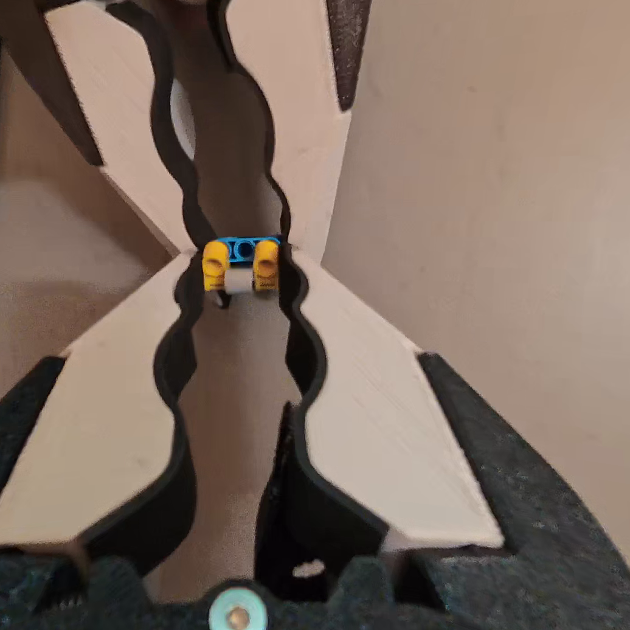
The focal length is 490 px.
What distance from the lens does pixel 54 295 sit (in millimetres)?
214

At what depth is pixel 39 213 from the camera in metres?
0.212

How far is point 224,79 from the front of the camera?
0.671 feet

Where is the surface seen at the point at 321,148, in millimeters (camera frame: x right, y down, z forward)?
(1, -46, 136)

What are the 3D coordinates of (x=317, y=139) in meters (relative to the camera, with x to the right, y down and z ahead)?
(-0.001, -0.048, 0.135)

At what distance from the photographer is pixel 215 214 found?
20.8 centimetres

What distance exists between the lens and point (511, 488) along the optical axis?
2.94 inches

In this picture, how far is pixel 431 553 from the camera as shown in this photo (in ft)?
0.215

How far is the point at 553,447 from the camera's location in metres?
0.209

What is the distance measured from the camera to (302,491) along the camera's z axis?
72 mm

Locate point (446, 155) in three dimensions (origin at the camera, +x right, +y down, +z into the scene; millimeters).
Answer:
(49, -63, 203)

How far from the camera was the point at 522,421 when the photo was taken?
208 millimetres
